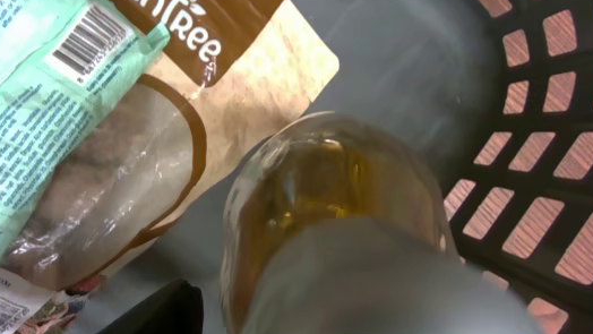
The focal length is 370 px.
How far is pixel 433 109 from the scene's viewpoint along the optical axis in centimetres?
20.5

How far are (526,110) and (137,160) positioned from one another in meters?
0.18

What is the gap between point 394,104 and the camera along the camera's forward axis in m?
0.20

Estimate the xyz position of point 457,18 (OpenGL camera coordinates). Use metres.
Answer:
(0.086, 0.079, -0.195)

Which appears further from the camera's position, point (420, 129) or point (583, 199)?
point (420, 129)

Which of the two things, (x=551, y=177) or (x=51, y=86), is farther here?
(x=551, y=177)

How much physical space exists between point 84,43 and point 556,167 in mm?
185

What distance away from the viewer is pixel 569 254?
121 mm

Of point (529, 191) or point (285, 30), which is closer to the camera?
point (529, 191)

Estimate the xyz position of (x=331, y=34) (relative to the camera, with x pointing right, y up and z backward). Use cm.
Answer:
(1.8, 7.0, -19.3)

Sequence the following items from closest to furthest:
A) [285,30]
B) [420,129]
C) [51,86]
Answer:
1. [51,86]
2. [285,30]
3. [420,129]

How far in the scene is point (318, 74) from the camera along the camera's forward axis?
188 millimetres

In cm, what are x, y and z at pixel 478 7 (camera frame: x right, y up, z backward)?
(9.3, 8.2, -18.7)

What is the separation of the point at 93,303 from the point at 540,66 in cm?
24.4

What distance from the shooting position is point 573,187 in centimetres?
13.5

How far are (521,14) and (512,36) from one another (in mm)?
13

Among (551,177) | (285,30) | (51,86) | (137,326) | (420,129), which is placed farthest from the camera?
(420,129)

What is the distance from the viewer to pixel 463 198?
0.18 metres

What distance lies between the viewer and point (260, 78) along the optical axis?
0.17 m

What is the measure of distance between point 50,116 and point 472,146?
0.627ft

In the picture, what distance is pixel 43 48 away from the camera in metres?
0.12

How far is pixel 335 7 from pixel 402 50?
0.04 metres

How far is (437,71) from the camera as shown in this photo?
0.20 meters
